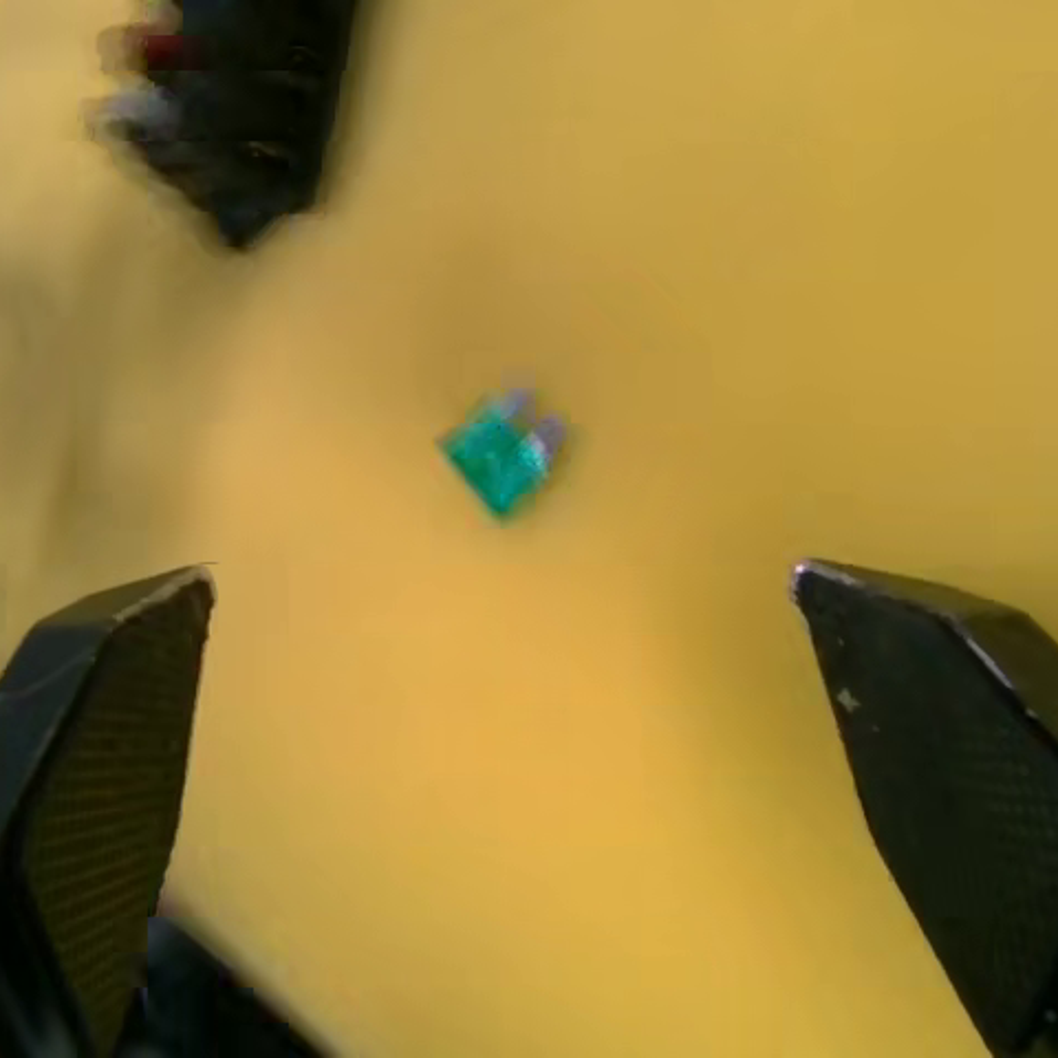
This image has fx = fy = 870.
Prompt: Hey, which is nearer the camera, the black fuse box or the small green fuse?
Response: Between the black fuse box and the small green fuse, the one that comes first in depth is the small green fuse.

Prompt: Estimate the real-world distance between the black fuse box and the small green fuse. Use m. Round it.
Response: The real-world distance between the black fuse box and the small green fuse is approximately 0.10 m.

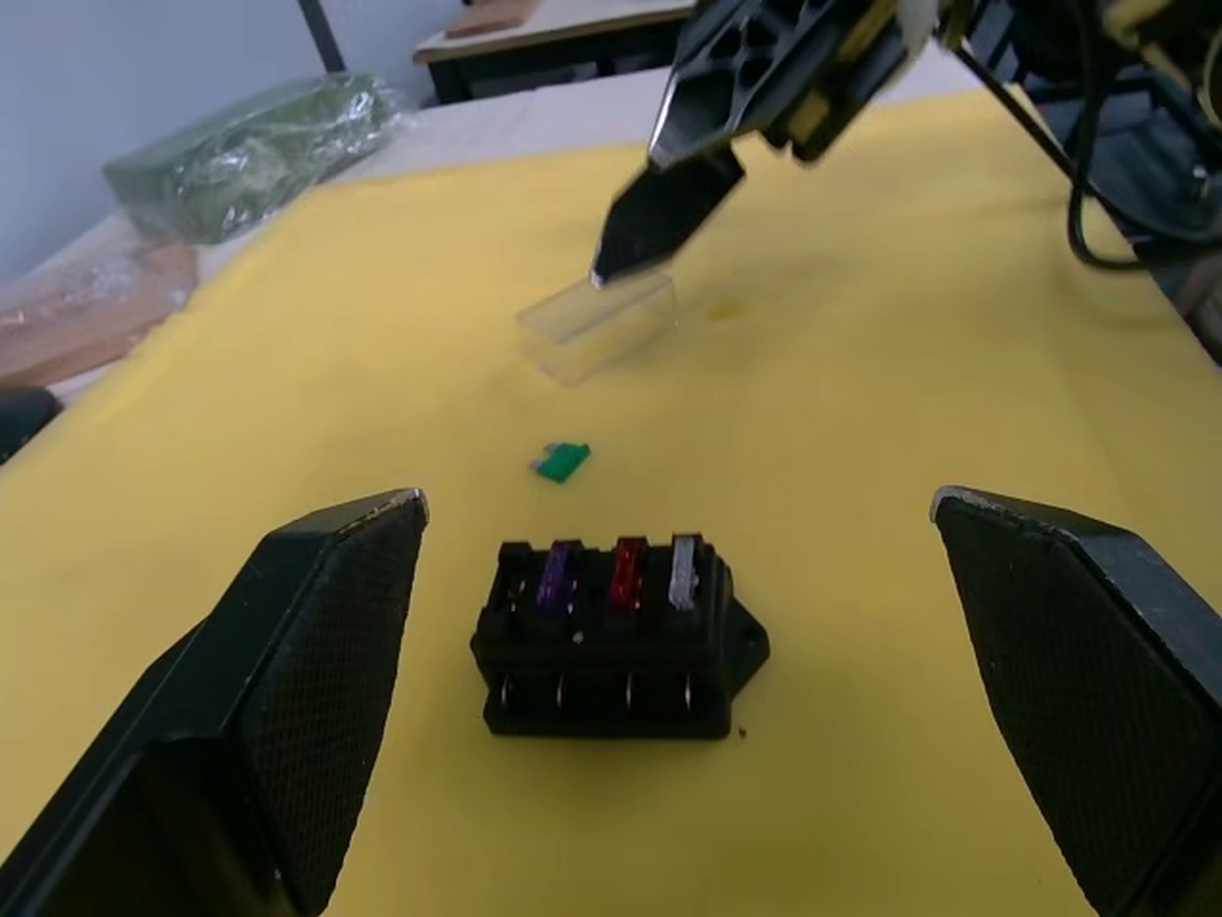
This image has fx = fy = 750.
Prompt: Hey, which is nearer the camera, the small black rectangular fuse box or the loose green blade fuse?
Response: Between the small black rectangular fuse box and the loose green blade fuse, the one that comes first in depth is the small black rectangular fuse box.

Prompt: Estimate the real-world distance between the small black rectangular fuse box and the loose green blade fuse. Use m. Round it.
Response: The real-world distance between the small black rectangular fuse box and the loose green blade fuse is approximately 0.11 m.

